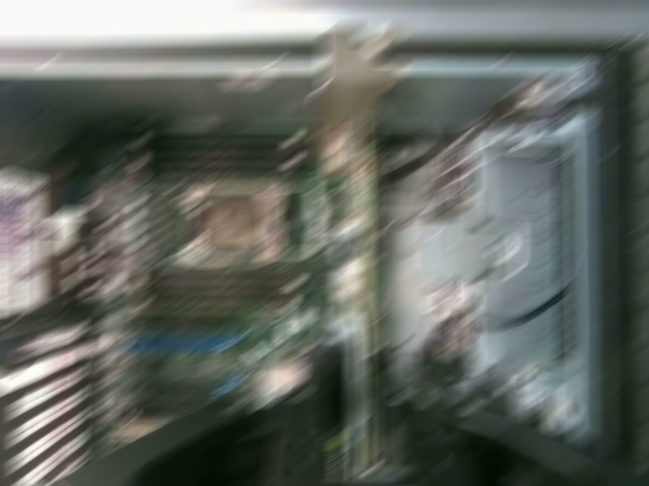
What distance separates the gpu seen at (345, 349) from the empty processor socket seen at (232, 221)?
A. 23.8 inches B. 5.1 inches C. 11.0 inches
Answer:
C.
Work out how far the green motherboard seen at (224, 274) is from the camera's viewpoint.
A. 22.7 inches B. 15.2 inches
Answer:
B.
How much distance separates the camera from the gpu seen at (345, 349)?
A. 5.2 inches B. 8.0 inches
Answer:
A.
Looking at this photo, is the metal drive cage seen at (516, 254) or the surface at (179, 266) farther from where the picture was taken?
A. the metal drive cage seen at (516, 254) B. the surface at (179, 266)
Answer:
B.
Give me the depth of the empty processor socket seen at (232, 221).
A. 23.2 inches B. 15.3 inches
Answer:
B.
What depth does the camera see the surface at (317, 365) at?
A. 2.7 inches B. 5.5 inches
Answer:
B.
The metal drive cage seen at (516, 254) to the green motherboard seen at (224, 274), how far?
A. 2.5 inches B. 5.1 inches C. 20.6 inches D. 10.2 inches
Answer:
D.
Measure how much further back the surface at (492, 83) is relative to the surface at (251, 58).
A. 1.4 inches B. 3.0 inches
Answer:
A.
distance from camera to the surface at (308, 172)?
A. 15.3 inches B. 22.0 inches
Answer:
A.
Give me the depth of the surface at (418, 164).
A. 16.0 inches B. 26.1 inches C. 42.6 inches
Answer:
A.
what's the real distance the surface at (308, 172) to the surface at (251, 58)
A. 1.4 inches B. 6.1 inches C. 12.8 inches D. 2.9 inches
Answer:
B.
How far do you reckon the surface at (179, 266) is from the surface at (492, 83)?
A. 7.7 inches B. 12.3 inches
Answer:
B.
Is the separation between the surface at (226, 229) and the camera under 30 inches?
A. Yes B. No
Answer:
A.
